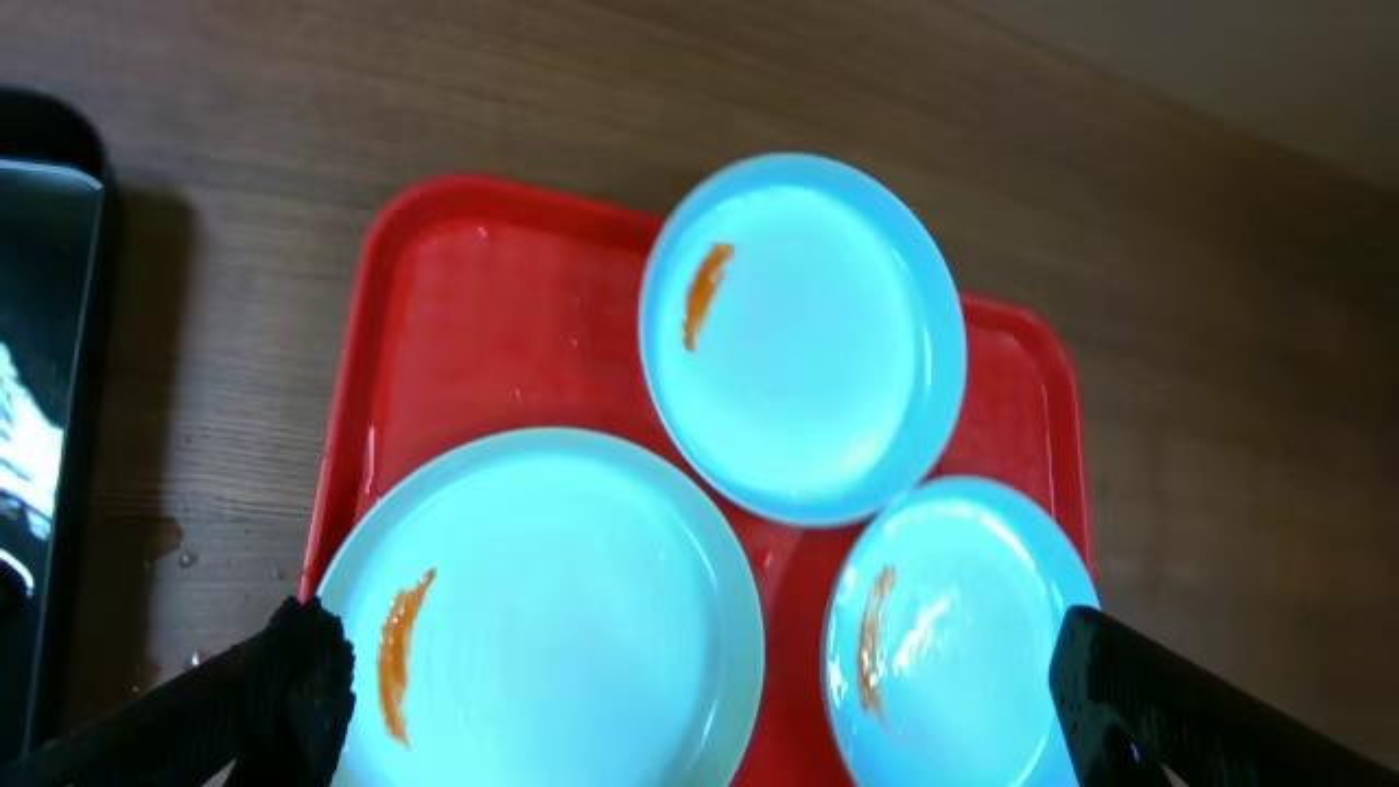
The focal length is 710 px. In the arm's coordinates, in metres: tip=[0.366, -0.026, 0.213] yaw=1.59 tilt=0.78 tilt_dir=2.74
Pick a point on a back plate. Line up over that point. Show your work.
Back plate: at (803, 333)
Where the gripper would land: (499, 592)
Gap right in the picture ≈ 0.144 m
Gap up in the picture ≈ 0.129 m
Picture right, in the arm's axes = (cos(yaw), sin(yaw)) = (cos(1.59), sin(1.59)) = (-0.019, 1.000)
Picture up, in the arm's axes = (-sin(yaw), cos(yaw)) = (-1.000, -0.019)
Move = gap right × picture right + gap up × picture up = 0.144 × (-0.019, 1.000) + 0.129 × (-1.000, -0.019) = (-0.132, 0.142) m
Goal = tip + move = (0.366, -0.026) + (-0.132, 0.142) = (0.234, 0.116) m
Length of the move = √((-0.132)² + 0.142²) = 0.194 m
Lined up already (within 0.02 m)? 0.194 ≥ 0.02, so no
